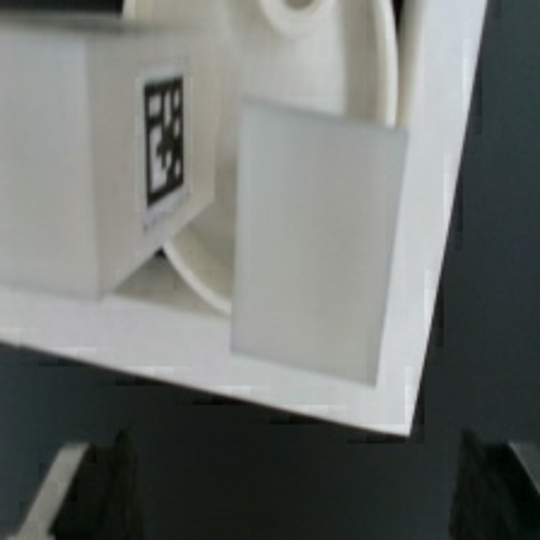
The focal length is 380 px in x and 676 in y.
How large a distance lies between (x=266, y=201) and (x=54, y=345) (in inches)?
5.00

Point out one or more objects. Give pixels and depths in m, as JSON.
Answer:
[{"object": "plain-faced leg", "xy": [314, 242], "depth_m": 0.084}, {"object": "tagged leg", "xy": [121, 145], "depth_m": 0.092}]

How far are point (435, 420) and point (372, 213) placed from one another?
0.138 meters

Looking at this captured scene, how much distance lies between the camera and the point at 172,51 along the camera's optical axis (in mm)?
111

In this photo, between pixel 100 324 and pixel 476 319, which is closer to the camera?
pixel 100 324

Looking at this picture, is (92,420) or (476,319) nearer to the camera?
(476,319)

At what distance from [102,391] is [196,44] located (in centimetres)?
13.0

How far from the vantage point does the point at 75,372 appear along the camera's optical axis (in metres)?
0.203

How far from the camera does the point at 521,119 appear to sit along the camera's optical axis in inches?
6.40

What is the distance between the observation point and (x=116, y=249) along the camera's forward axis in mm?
94

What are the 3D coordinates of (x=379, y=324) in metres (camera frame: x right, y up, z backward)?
(0.024, -0.007, -0.087)

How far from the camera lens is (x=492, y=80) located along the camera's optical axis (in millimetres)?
160

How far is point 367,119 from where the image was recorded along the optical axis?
152mm

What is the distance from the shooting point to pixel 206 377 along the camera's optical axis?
16.3cm

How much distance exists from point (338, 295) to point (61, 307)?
0.423 feet

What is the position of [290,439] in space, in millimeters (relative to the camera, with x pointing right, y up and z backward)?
(9, -52, -202)

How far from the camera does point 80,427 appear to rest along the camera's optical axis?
210mm
